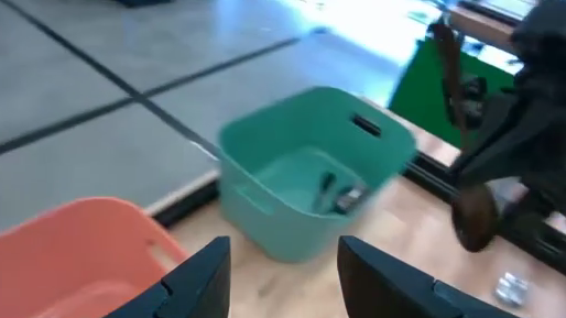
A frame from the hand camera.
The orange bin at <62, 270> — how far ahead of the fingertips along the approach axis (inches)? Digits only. 7.9
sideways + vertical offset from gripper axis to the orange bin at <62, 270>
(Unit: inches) 7.7 to the left, 5.3 down
